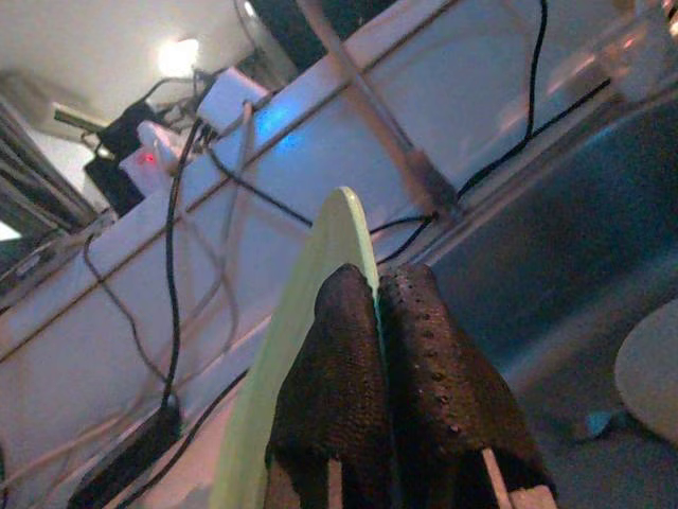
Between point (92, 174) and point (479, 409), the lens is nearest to point (479, 409).
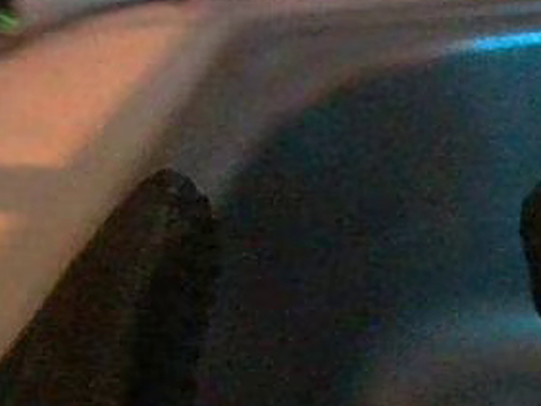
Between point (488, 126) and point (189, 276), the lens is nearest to point (189, 276).
